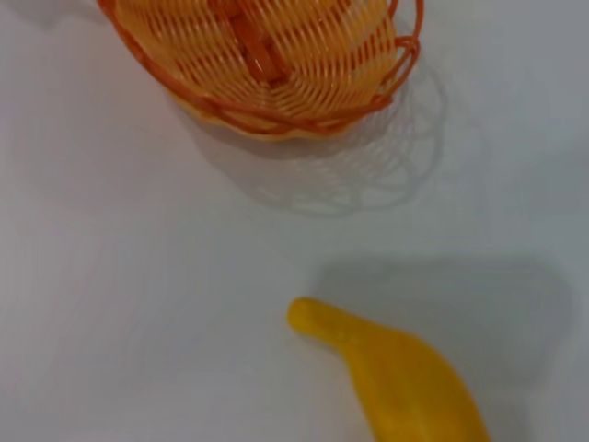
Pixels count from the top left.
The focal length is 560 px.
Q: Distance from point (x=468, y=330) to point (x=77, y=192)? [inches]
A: 6.5 inches
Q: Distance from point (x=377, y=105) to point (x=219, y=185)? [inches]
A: 3.0 inches
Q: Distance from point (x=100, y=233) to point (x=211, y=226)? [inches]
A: 1.7 inches
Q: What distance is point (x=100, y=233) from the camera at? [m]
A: 0.223 metres
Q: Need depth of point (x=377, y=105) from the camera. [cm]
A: 20.5 centimetres
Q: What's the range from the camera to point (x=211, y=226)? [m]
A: 0.228 metres
